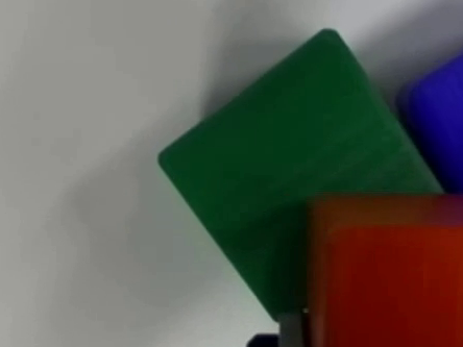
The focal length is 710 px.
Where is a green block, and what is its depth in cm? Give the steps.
Pixel: (306, 139)
Endpoints: (216, 242), (389, 110)
Span in pixels = √((389 - 216)² + (242 - 110)²) = 218 px
Real span ≈ 4.9 cm
Distance = focal length · real span / span in pixels = 710 · 4.9 / 218 = 16.0 cm
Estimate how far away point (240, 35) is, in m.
0.20
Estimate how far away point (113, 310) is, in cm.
22.5
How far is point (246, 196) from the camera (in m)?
0.16
